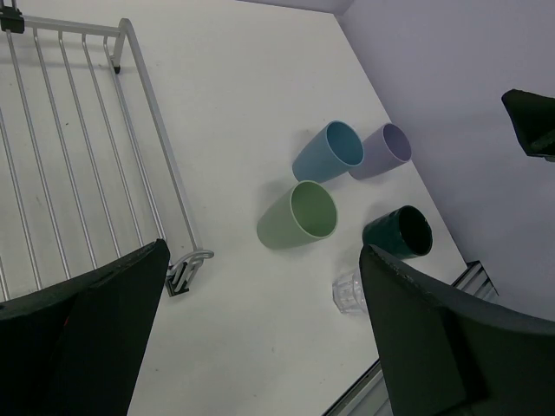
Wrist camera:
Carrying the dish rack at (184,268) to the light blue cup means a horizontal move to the right in the frame.
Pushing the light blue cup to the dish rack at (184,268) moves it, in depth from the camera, closer
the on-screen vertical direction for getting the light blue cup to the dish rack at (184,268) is down
